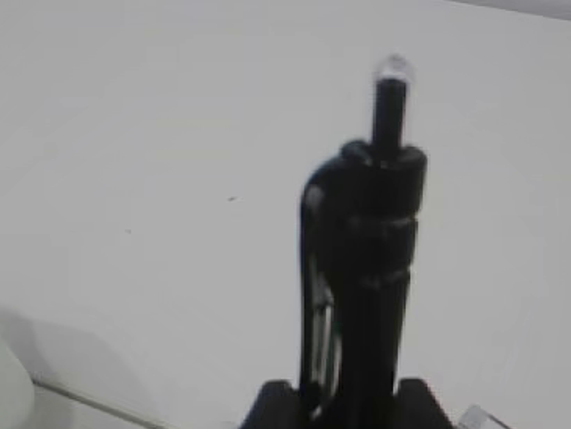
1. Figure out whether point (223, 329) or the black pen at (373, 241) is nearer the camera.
the black pen at (373, 241)
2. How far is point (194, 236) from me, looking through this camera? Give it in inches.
17.5 inches
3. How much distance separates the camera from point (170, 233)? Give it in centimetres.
44.9 centimetres
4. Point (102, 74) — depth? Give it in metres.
0.623 metres
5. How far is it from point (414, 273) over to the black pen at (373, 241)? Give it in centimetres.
32.2 centimetres
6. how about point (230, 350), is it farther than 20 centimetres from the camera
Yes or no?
yes
